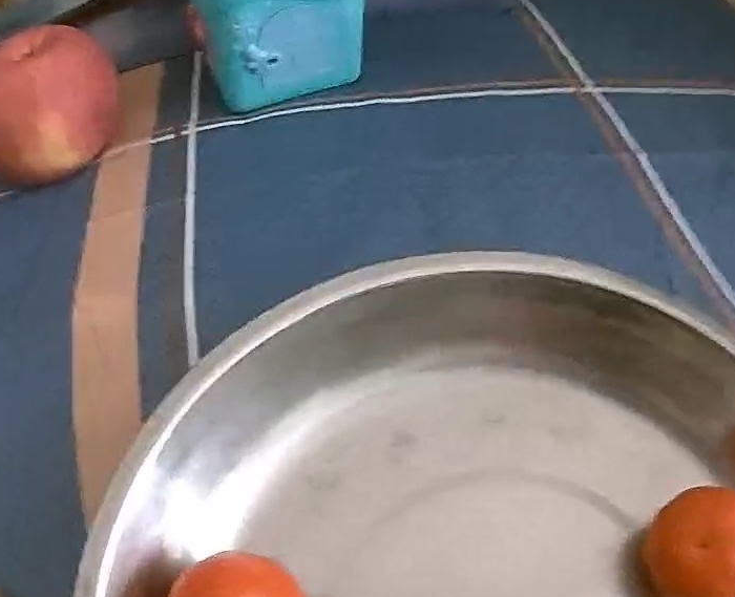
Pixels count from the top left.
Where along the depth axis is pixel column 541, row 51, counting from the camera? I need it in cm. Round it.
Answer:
34 cm from the camera.
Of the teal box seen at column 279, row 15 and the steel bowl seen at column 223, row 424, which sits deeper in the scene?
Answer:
The teal box is farther.
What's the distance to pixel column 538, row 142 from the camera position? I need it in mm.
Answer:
I'd say 290 mm.
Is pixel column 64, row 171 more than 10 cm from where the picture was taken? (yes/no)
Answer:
Yes
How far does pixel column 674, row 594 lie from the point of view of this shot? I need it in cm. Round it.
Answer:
About 15 cm.
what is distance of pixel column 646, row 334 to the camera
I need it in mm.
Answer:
The depth is 194 mm.
